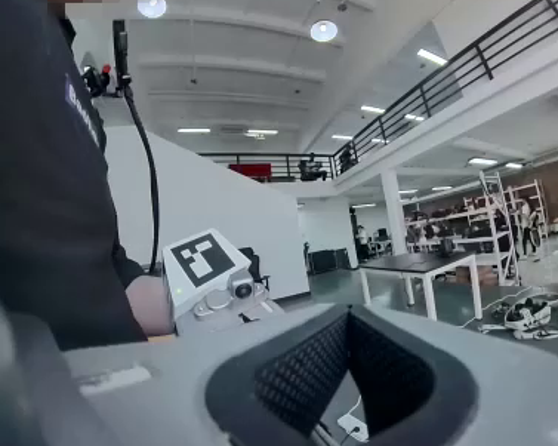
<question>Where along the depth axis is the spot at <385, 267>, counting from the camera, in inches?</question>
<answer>84.9 inches</answer>
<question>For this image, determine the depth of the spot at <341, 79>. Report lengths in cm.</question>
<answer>513.7 centimeters</answer>
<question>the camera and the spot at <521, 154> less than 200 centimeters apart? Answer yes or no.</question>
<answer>no</answer>
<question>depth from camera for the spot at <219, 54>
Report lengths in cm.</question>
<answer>503.4 centimeters</answer>
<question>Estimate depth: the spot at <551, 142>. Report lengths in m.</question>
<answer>2.668 meters</answer>
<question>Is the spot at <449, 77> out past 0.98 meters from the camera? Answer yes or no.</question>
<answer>yes</answer>
